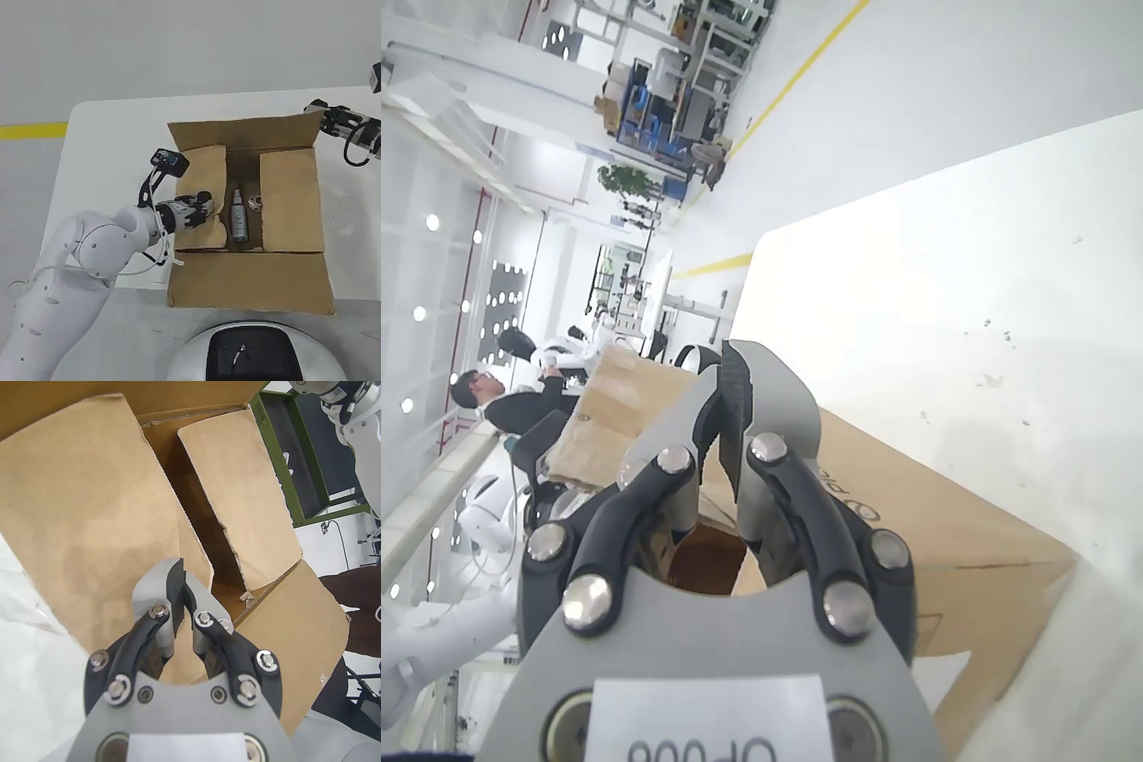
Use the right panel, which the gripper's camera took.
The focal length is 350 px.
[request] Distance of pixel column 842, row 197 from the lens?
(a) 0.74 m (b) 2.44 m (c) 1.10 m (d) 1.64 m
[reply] d
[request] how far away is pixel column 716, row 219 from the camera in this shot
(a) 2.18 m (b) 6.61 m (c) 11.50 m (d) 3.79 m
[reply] d
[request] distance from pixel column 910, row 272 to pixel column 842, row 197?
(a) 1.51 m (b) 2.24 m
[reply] a
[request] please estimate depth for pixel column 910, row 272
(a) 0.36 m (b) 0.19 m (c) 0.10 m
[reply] a
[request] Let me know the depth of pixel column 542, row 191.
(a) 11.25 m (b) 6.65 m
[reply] b
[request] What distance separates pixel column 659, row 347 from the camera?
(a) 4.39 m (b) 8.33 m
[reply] a
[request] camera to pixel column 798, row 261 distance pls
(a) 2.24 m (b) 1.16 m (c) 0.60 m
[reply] c
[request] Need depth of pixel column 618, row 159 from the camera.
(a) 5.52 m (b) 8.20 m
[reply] a
